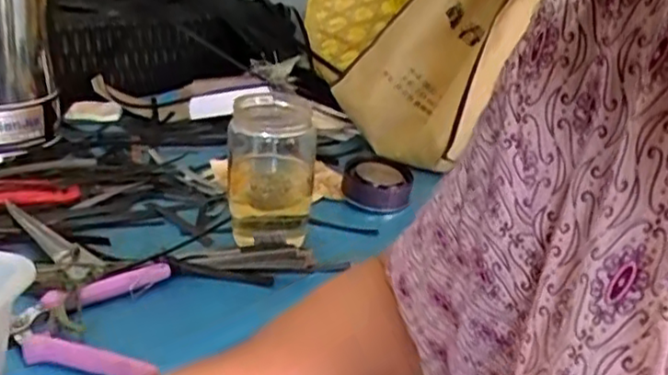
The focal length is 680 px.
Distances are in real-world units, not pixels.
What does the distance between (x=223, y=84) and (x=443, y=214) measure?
796 millimetres

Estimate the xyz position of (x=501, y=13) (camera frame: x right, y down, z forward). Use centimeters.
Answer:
(21.1, -21.9, 85.3)

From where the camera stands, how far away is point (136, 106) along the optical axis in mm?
1037

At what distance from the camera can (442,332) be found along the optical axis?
354 mm

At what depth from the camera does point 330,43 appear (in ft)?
4.025

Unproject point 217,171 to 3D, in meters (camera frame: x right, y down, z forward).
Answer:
(-0.139, -0.019, 0.815)

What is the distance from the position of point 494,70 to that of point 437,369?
22.18 inches

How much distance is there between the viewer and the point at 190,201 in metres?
0.740

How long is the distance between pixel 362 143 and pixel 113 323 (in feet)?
1.806

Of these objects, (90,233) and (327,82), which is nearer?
(90,233)

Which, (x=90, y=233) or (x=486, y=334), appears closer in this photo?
(x=486, y=334)

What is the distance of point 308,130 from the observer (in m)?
0.605

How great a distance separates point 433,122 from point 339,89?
0.523ft

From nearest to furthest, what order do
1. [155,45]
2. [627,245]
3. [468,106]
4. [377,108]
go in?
1. [627,245]
2. [468,106]
3. [377,108]
4. [155,45]

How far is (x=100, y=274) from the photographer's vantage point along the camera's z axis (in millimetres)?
548

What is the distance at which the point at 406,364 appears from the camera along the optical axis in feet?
1.335

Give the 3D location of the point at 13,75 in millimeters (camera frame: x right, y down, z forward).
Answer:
(-493, -172, 1045)

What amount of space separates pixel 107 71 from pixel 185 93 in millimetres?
119

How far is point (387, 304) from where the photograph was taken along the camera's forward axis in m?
0.401

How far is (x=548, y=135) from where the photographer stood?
248 millimetres

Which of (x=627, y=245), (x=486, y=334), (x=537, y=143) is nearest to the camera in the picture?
(x=627, y=245)

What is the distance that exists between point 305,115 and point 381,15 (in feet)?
2.296

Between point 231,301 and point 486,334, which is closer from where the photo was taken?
point 486,334
